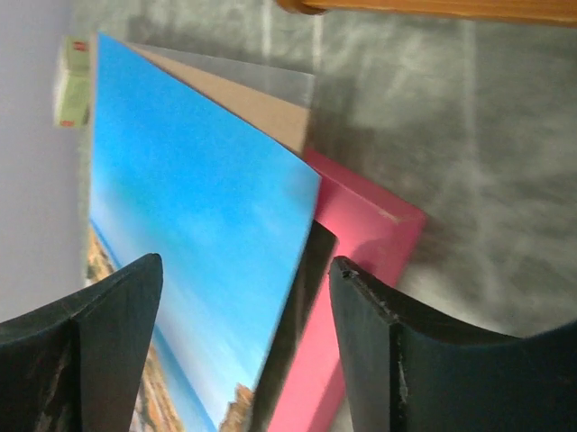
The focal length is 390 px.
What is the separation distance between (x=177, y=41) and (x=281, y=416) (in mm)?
259

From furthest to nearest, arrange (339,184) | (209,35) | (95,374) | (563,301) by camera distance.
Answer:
(209,35) > (339,184) > (563,301) > (95,374)

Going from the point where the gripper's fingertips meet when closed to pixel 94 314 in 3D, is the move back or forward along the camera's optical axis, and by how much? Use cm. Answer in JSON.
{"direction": "back", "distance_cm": 6.2}

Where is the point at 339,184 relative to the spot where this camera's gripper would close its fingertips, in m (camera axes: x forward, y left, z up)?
(0.007, -0.036, 0.031)

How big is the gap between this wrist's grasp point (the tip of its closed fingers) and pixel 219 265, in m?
0.078

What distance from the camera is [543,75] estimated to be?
118 mm

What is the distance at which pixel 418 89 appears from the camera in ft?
0.483

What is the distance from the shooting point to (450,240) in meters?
0.144

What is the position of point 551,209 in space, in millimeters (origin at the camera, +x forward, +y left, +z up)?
(120, -77, 2)

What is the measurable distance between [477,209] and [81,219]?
0.583m

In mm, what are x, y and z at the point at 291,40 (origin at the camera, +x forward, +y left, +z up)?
(195, -1, 88)

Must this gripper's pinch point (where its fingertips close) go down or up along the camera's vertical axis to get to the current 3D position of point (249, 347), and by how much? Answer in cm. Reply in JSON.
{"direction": "down", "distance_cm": 5.2}

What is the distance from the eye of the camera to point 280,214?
17.9 centimetres

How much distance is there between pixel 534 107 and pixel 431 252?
58 millimetres

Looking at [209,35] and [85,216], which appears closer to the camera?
[209,35]

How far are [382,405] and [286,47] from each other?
0.170 metres

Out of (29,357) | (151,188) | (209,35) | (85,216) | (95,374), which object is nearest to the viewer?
(29,357)

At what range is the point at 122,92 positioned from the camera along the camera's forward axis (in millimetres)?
301

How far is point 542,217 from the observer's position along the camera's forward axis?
122 mm

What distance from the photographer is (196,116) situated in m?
0.227

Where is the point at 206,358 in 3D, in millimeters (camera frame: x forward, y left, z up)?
(244, 53, -90)

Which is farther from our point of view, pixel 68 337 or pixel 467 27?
pixel 467 27

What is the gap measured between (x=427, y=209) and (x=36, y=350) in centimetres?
13.0

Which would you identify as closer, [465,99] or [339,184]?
[465,99]

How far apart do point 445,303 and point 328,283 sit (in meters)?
0.045

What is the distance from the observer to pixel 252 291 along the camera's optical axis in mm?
200

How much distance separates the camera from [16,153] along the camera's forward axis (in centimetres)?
54.0
